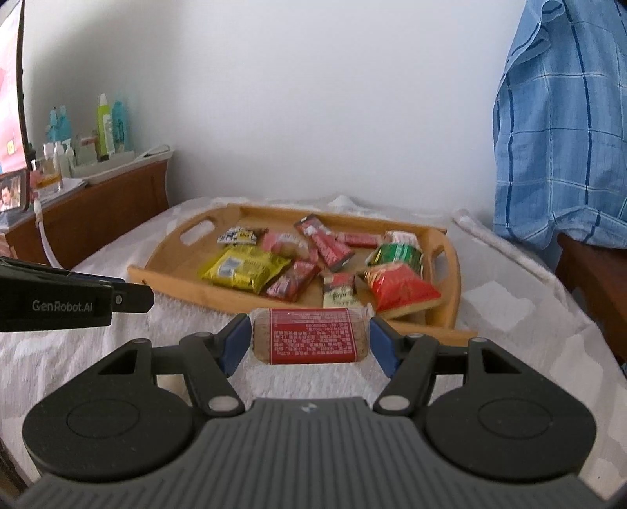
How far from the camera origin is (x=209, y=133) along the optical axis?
27.15 inches

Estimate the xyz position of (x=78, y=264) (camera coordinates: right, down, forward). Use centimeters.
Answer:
(-42.2, 2.9, 40.8)

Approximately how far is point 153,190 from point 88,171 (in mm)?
189

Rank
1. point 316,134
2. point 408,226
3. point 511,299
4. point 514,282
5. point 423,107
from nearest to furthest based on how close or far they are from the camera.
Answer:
1. point 511,299
2. point 514,282
3. point 408,226
4. point 423,107
5. point 316,134

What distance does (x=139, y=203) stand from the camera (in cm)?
61.4

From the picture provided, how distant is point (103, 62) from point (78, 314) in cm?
103.5

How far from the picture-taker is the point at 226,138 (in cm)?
68.5

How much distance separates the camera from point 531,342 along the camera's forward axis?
0.227m

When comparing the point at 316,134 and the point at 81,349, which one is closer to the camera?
the point at 81,349

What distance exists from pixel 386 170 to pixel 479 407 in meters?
0.638

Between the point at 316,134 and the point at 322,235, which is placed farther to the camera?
the point at 316,134

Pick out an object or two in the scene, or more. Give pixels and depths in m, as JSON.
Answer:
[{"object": "red-labelled bar", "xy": [312, 337], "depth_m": 0.138}]

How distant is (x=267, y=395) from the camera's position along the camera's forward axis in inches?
7.98

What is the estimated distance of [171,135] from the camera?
71.3 centimetres

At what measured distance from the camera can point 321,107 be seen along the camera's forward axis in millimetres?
607

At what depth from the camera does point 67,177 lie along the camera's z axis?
48.5 centimetres

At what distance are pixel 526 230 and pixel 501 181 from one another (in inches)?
4.47

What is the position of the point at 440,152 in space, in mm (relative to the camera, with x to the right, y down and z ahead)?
(291, -215, 580)
